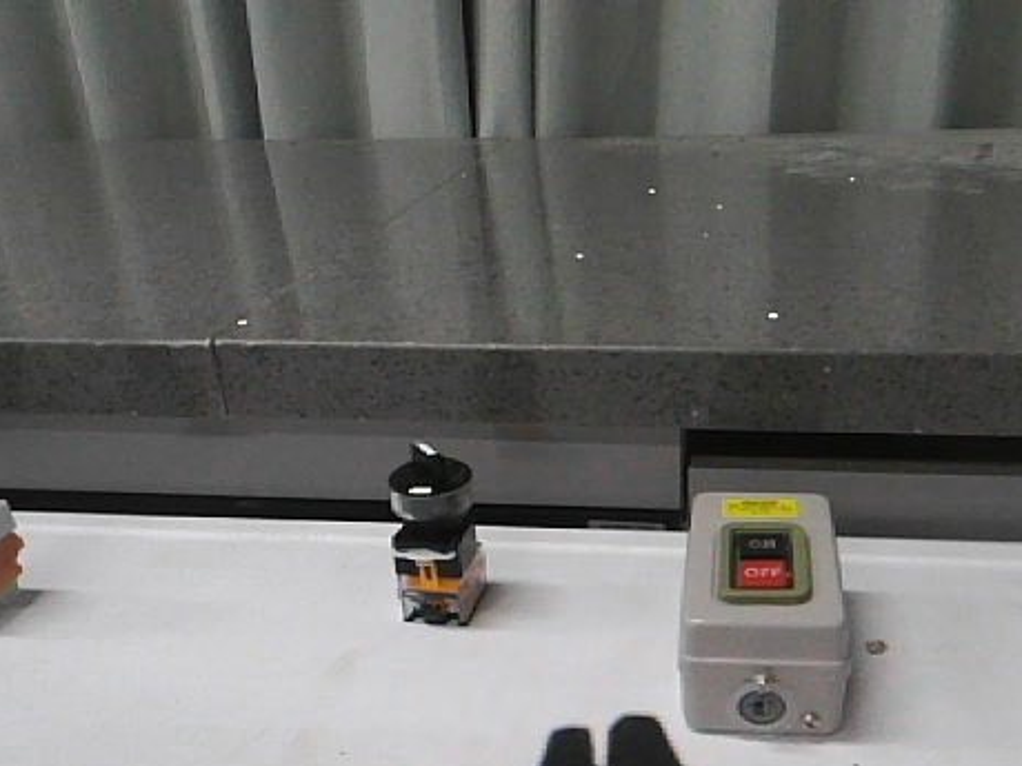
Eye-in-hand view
(1) Could you estimate how far the grey switch box is from the camera? I need it in millimeters.
Solution: The grey switch box lies at roughly 379 mm from the camera.
(2) For a two-finger grasp, how wide is the grey switch box? I need it in millimeters.
Solution: The width of the grey switch box is 57 mm.
